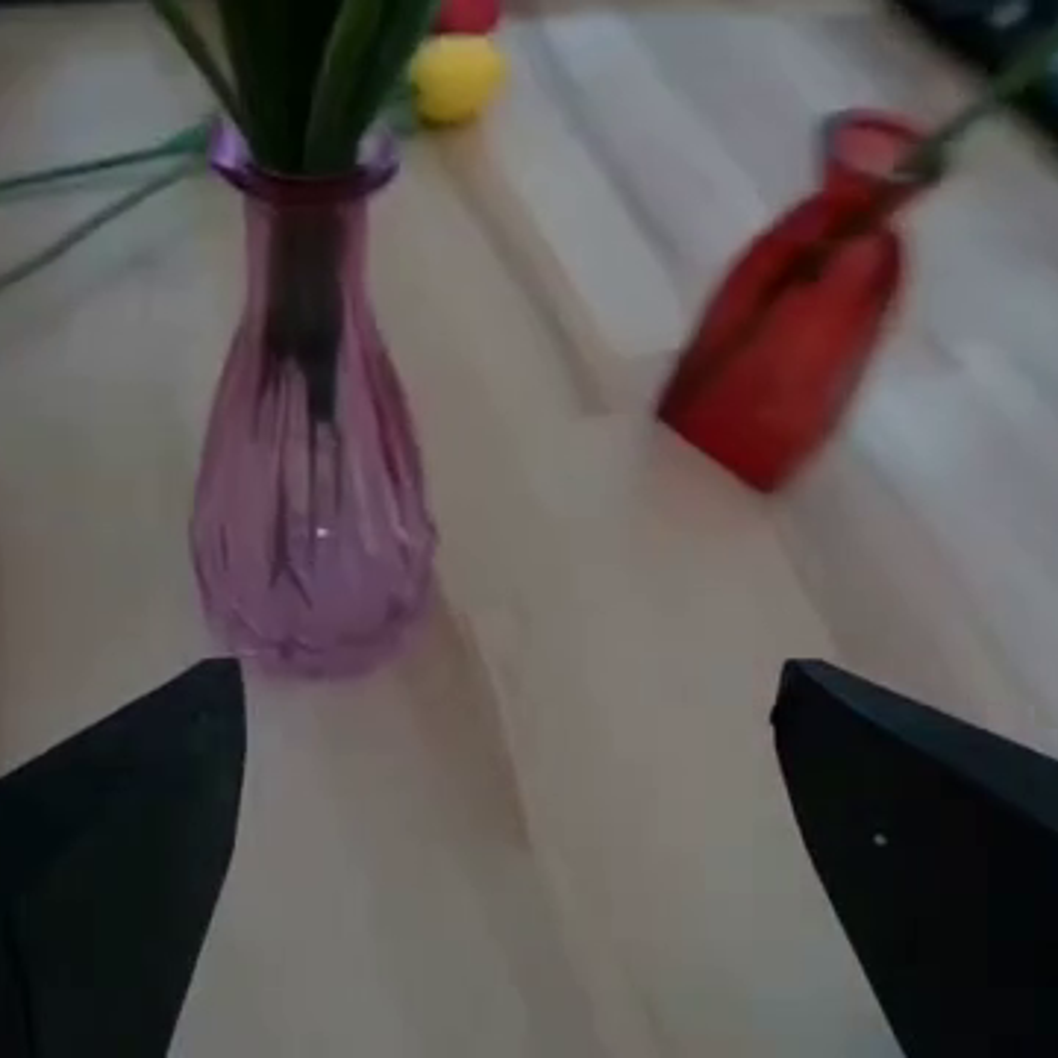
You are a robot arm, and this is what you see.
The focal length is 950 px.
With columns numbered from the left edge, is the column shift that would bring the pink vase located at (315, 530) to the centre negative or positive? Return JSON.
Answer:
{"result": "positive"}
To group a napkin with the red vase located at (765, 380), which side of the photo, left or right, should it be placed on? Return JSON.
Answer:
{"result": "right"}
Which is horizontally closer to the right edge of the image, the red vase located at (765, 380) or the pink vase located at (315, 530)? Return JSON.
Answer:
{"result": "the red vase"}
